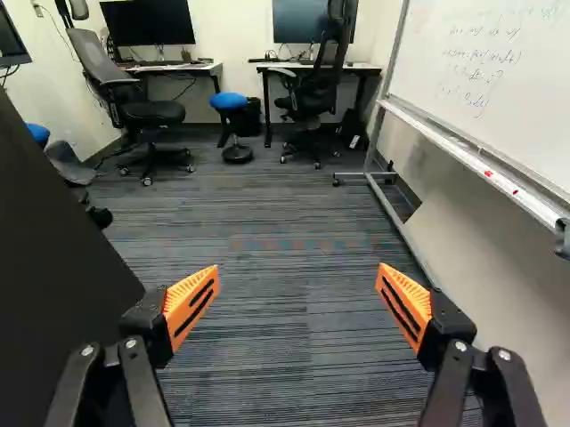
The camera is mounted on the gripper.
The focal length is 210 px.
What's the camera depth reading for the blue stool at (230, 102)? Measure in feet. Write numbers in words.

six feet

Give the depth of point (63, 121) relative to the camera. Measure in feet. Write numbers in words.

six feet

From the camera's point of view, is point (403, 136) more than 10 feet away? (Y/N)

N

